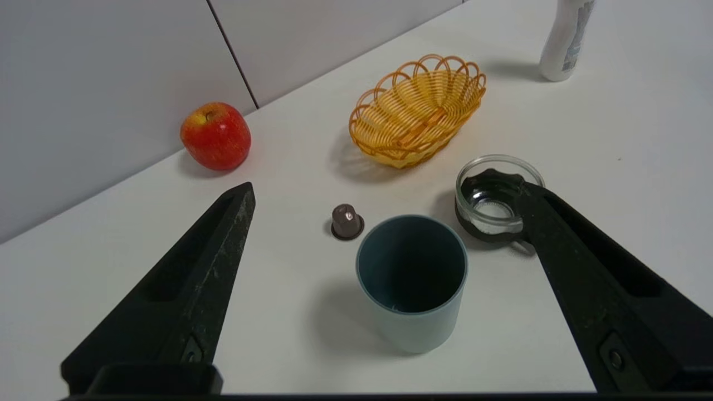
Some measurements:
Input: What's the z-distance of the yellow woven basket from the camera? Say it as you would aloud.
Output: Forty-five centimetres
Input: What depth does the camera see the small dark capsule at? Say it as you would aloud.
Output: Thirty-six centimetres
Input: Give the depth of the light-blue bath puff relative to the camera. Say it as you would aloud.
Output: Can't see any light-blue bath puff
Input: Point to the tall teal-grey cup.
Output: column 410, row 282
